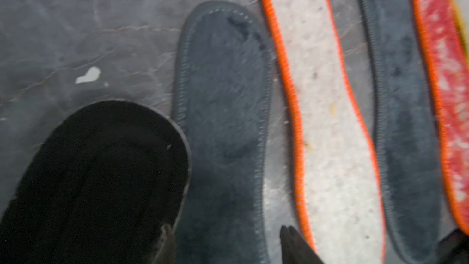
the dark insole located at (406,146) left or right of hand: Right
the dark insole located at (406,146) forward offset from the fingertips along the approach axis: 9 cm
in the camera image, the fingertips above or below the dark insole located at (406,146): Below
